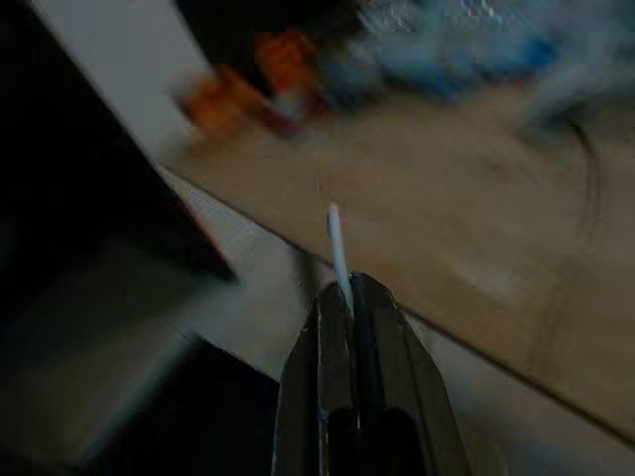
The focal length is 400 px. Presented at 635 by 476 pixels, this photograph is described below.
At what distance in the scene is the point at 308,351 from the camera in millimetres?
78

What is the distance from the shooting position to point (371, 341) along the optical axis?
7.7cm

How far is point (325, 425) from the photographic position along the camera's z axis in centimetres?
6.5

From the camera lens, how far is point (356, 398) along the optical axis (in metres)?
0.072

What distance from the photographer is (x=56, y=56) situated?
30.70 inches

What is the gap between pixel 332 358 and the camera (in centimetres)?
7.5

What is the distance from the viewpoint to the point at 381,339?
0.077 meters

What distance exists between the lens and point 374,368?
7.2cm

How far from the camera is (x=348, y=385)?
7.0 centimetres

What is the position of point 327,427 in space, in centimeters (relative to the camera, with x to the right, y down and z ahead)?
(0.2, 3.2, 6.5)

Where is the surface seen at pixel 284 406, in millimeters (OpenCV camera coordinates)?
(-6, 30, 70)
